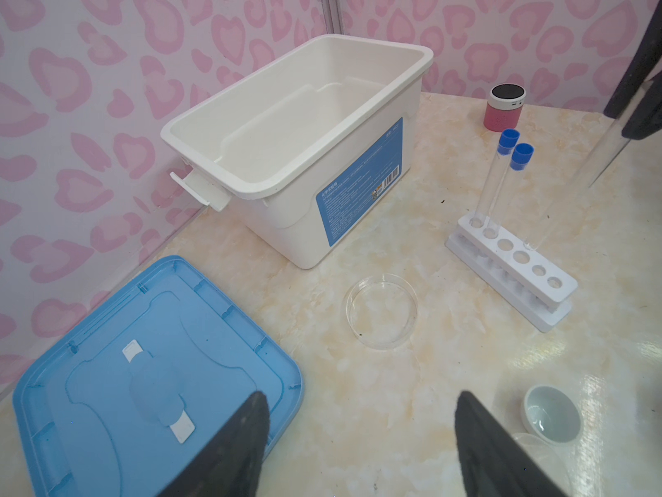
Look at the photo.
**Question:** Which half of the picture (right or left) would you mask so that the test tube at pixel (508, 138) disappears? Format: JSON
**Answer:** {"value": "right"}

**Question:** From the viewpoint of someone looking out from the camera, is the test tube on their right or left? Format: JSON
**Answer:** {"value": "right"}

